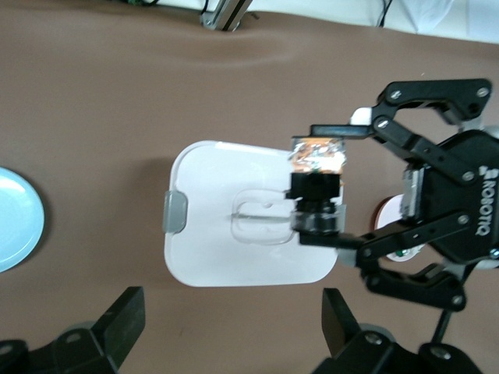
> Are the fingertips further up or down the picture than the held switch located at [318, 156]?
Down
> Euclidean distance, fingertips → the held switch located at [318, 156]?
Approx. 0.119m
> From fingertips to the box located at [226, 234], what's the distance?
Approx. 0.339m
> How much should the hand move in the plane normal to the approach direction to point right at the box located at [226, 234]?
0.032m to the left, then 0.040m down
